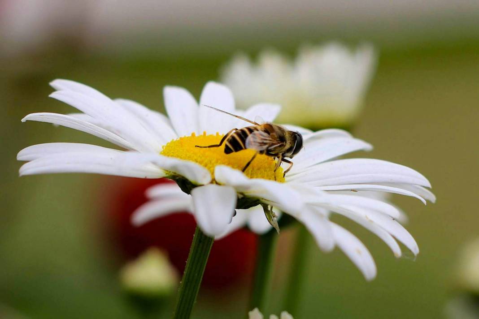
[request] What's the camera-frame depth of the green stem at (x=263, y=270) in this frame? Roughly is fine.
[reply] 16 centimetres
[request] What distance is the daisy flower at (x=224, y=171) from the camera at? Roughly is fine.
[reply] 12 centimetres
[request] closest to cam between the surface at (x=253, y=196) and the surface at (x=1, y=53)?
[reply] The surface at (x=253, y=196)
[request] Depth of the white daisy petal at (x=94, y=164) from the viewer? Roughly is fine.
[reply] 12 centimetres
